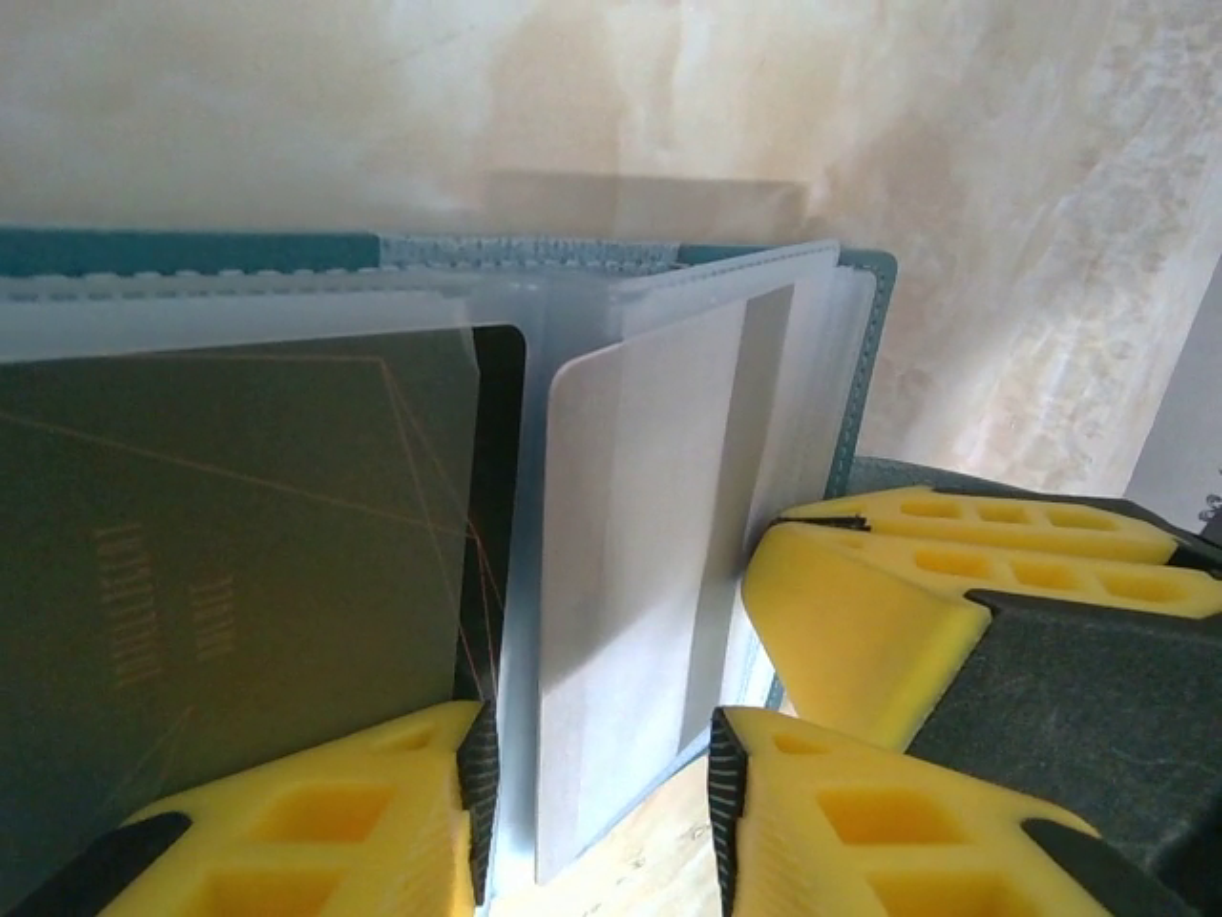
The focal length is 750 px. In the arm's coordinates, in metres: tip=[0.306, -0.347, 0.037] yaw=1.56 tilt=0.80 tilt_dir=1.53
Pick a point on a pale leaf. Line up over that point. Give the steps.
Pale leaf: at (650, 574)
Going straight down, the gripper lands at: (563, 707)
Gap right in the picture ~ 0.017 m
Gap up in the picture ~ 0.012 m
Picture right, in the arm's axes = (cos(yaw), sin(yaw)) = (cos(1.56), sin(1.56)) = (0.011, 1.000)
Picture up, in the arm's axes = (-sin(yaw), cos(yaw)) = (-1.000, 0.011)
Move = gap right * picture right + gap up * picture up = 0.017 * (0.011, 1.000) + 0.012 * (-1.000, 0.011) = (-0.012, 0.017) m
Goal = tip + move = (0.306, -0.347) + (-0.012, 0.017) = (0.294, -0.330) m
Length of the move = sqrt((-0.012)**2 + 0.017**2) = 0.021 m
Lined up to begin with (within 0.02 m)? 0.021 >= 0.02, so no
